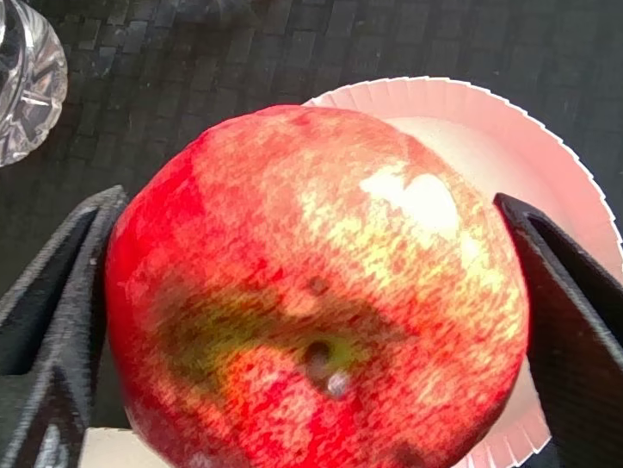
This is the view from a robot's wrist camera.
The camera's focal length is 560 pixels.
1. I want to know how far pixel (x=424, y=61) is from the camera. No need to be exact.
6 in
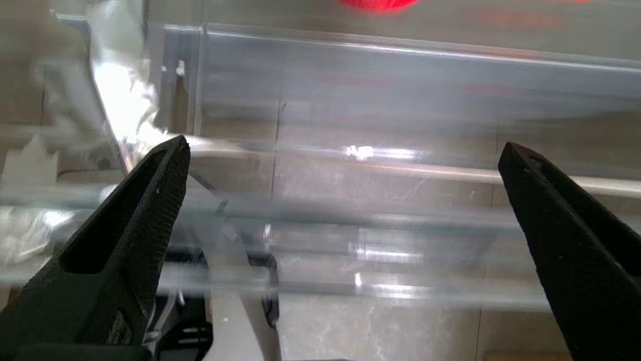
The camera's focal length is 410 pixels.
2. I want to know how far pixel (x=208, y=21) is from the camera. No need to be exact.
12 in
